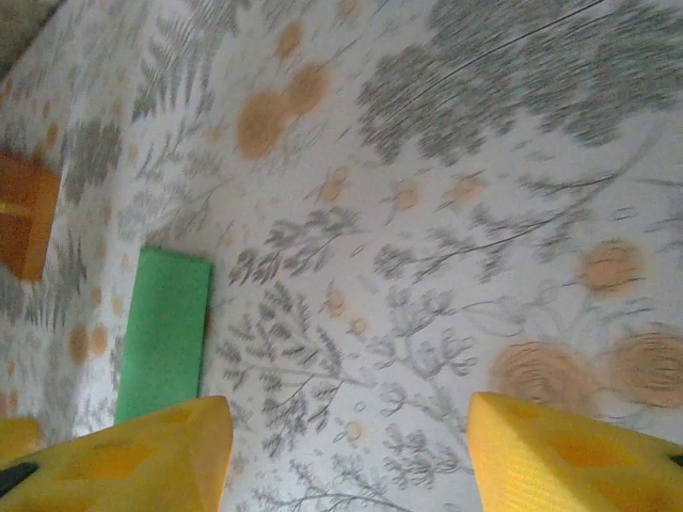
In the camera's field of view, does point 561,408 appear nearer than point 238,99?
Yes

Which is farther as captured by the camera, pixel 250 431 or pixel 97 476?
pixel 250 431

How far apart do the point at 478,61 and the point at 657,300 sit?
0.125 m

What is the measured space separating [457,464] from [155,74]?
1.188ft

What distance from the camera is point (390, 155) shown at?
215 millimetres

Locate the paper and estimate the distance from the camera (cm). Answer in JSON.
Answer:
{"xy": [165, 331], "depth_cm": 30.0}

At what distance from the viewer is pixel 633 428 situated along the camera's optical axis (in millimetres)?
151

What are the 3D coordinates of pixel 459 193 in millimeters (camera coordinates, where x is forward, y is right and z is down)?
(193, 53, -29)

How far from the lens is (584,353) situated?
0.528 feet

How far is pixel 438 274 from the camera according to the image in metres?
0.197

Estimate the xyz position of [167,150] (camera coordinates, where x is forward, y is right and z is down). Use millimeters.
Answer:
(331, -142, -84)

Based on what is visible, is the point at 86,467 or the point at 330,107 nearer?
the point at 86,467

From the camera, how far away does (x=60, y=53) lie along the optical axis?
0.463 meters

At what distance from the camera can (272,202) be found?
261 millimetres

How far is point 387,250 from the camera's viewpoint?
213mm

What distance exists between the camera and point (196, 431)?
0.244 feet

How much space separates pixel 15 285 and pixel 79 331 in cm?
17.7

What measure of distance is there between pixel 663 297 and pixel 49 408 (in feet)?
1.717

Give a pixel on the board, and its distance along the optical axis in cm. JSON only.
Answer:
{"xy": [24, 213], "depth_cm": 45.2}
